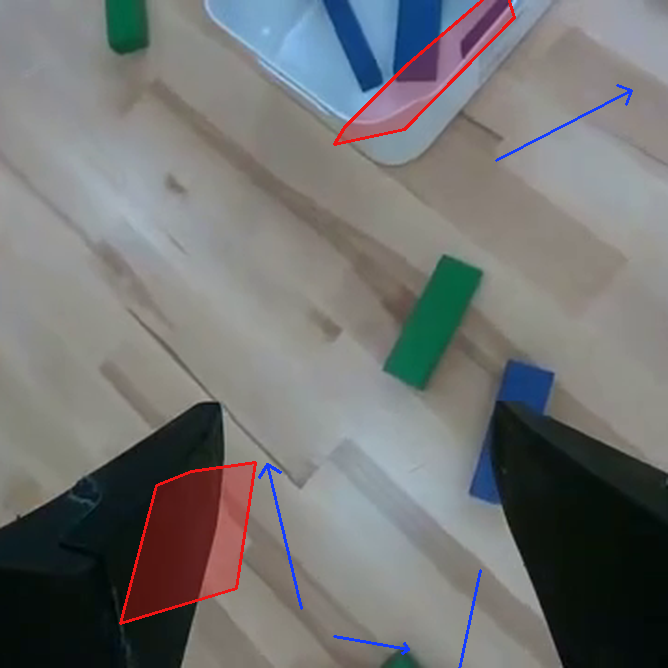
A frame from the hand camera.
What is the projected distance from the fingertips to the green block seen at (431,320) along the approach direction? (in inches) 8.6
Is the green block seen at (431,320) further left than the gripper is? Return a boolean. False
